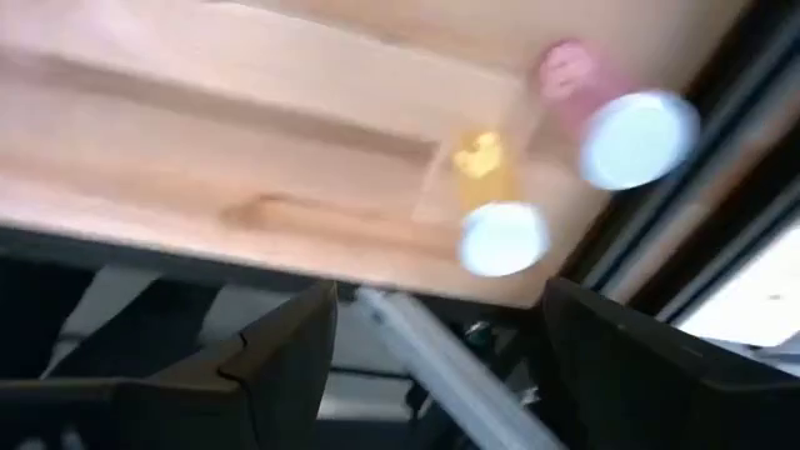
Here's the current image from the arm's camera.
claw alignment to the pink bottle: right 0.047 metres; up 0.044 metres
claw alignment to the white cap at <504, 235>: right 0.019 metres; up 0.009 metres
forward fingertip travel left to the white cap at <504, 235>: 0.020 metres
